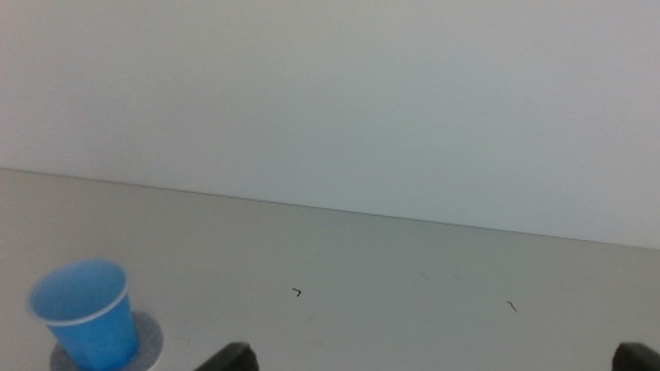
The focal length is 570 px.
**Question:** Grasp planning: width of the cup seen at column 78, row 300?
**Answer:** I'd say 9.1 cm.

